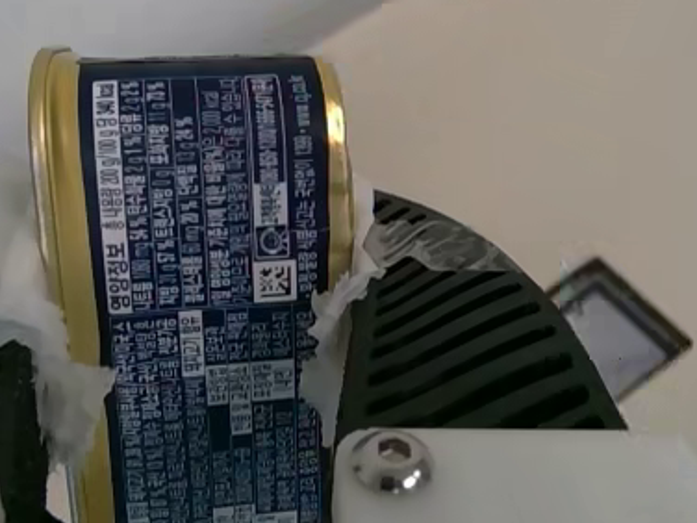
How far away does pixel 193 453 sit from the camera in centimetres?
11.4

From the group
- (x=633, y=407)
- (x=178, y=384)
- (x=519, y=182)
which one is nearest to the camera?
(x=178, y=384)

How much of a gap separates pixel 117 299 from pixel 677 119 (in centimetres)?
32.7

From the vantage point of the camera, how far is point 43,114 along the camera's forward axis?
9.7 cm

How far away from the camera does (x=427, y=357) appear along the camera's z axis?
9.5 cm

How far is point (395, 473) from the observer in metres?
0.071

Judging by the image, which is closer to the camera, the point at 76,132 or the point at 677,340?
the point at 76,132

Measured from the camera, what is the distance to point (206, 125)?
10.2cm

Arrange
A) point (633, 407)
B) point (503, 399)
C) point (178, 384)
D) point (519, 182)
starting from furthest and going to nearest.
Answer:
point (519, 182) > point (633, 407) > point (178, 384) > point (503, 399)

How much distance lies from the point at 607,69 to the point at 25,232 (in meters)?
0.343

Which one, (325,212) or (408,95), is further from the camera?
(408,95)

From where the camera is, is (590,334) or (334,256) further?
(590,334)

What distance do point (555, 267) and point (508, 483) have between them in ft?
0.884

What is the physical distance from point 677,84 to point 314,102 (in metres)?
0.317

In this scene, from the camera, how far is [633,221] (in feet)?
1.103

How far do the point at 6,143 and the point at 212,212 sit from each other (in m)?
0.331

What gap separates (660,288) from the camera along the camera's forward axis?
319 mm

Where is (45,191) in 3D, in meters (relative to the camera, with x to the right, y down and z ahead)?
(-0.043, -0.010, 0.098)

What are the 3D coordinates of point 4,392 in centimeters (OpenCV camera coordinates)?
(-4.0, 1.6, 8.2)

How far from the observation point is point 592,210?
34.2 centimetres

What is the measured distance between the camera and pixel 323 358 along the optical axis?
113 millimetres

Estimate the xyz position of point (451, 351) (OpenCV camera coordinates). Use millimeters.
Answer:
(13, 11, 96)

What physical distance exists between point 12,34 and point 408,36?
0.218m
